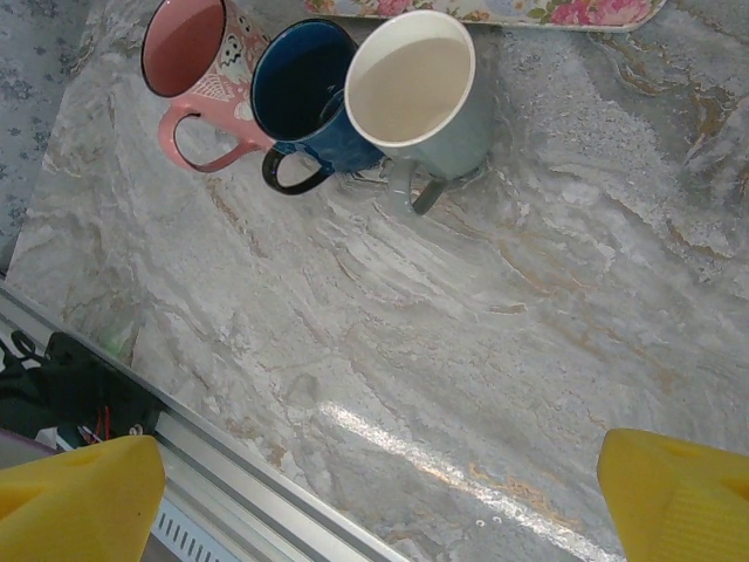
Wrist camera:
Question: Rotate the picture so its right edge becomes the top. Is the blue mug @ 307,88 now below or above the pink mug @ 193,53? Format: JSON
Answer: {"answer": "above"}

Question: If the white mug @ 416,88 and the aluminium rail @ 269,492 traded places in a tray, with the aluminium rail @ 269,492 moving to where the white mug @ 416,88 is, which way in the image would the aluminium rail @ 269,492 move, right or left? Format: JSON
Answer: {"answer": "right"}

Question: From the camera's view, which of the two is not the rightmost: the pink mug @ 193,53 or the white mug @ 416,88? Format: JSON
Answer: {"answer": "the pink mug"}

Question: Is the statement 'the blue mug @ 307,88 is to the left of the gripper, as the camera sees it' false or true? Format: JSON
Answer: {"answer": "true"}

Question: If the photo were read like a map with north at the top, which of the aluminium rail @ 269,492 or the pink mug @ 193,53 would be further south? Format: JSON
Answer: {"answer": "the aluminium rail"}

